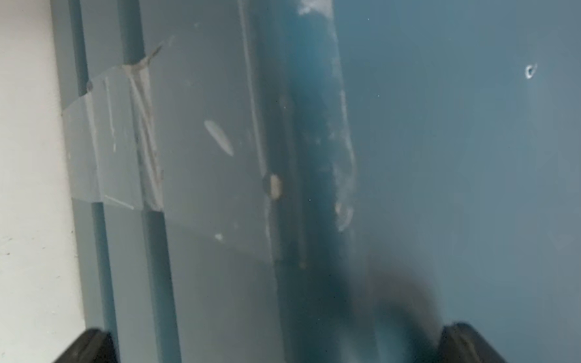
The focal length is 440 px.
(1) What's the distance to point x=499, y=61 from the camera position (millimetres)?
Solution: Approximately 125 millimetres
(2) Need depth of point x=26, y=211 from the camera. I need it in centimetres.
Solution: Approximately 25.1 centimetres
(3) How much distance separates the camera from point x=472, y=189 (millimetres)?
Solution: Approximately 117 millimetres
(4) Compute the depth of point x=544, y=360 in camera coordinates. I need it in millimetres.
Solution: Approximately 138 millimetres
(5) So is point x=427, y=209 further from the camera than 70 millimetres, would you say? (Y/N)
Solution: Y
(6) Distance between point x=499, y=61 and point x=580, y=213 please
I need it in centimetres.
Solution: Approximately 6.2 centimetres
